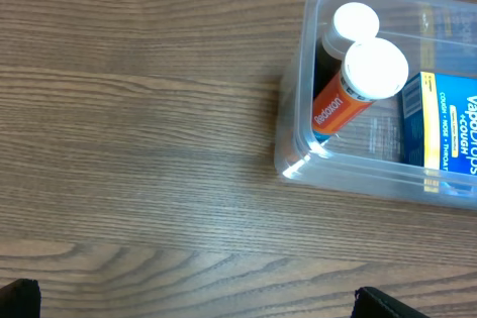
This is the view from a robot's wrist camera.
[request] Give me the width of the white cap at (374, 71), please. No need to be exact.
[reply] Side to side, the width of the white cap at (374, 71) is about 34mm.
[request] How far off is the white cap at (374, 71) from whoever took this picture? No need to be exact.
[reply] The camera sees the white cap at (374, 71) at a depth of 171mm.
